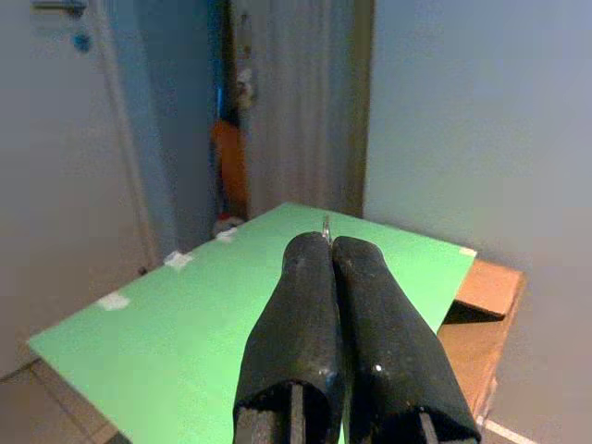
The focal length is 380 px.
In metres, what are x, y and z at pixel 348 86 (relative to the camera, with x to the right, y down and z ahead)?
(0.117, -0.321, 0.896)

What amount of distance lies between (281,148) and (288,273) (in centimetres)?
101.3

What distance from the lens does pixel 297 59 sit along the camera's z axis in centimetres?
94.3

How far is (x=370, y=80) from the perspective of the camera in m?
0.74

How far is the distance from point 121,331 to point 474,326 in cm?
52.5

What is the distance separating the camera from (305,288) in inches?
2.79

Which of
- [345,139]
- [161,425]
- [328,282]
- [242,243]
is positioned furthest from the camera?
[345,139]

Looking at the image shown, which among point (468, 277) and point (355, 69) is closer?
point (468, 277)

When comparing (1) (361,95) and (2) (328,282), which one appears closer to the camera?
(2) (328,282)

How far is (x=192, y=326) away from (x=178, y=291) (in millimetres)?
94

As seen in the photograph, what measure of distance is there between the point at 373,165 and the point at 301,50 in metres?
0.36

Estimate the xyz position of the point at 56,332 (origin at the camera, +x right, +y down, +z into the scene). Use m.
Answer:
(-0.344, 0.158, 0.532)

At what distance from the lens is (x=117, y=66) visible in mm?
1030

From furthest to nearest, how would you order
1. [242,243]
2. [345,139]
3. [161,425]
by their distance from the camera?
[345,139] > [242,243] > [161,425]

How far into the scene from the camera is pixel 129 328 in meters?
0.54

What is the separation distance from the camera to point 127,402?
425 mm

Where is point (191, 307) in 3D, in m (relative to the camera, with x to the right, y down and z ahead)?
(-0.166, 0.132, 0.578)

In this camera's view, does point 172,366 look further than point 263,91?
No

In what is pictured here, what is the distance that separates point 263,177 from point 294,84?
293 mm

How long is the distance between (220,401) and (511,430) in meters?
0.73

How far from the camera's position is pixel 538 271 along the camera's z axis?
26.81 inches

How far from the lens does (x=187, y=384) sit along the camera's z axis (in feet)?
1.47

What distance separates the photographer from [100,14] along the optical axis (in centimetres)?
95.8
